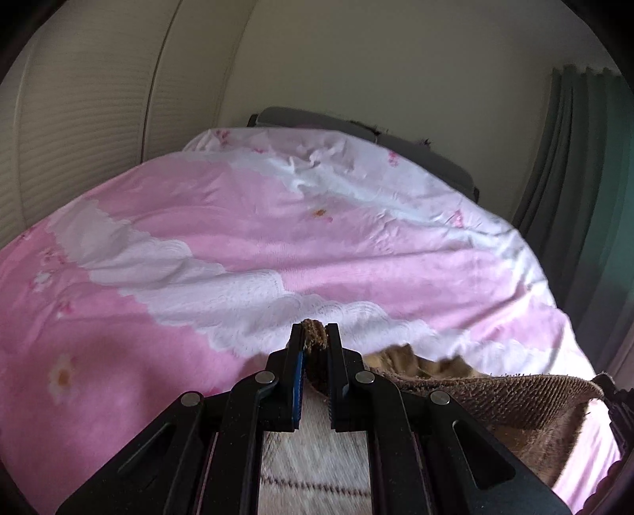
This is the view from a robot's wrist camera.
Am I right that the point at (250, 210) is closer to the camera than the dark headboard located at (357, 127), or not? yes
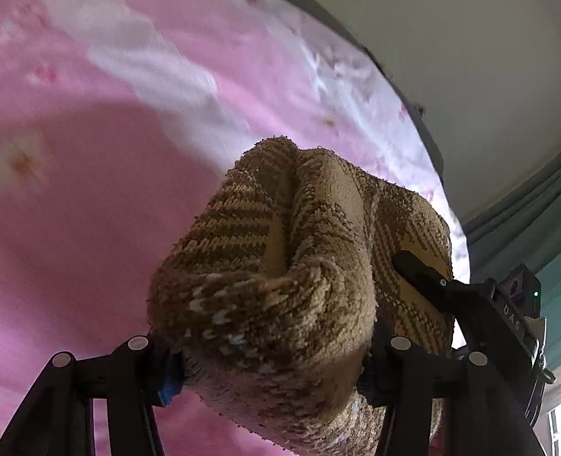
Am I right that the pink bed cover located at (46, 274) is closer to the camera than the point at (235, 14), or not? yes
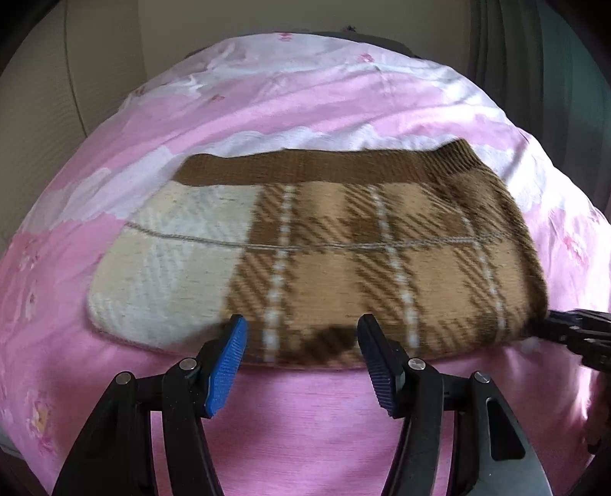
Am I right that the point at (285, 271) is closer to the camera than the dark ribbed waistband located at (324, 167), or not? yes
